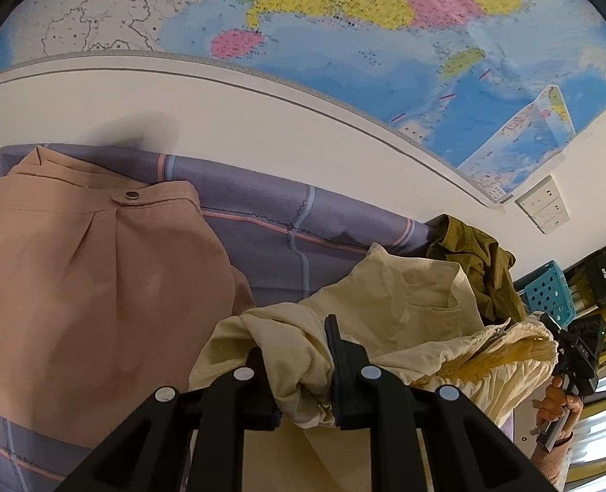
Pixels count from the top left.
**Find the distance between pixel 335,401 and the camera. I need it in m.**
Maybe 0.069 metres.

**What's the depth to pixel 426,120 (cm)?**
That's 19.9 centimetres.

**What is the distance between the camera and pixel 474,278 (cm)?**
Looks like 31.7 centimetres.

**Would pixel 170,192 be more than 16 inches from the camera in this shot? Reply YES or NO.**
NO

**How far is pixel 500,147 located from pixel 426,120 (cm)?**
About 11.2 centimetres, straight-line.

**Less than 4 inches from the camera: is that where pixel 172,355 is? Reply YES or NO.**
NO

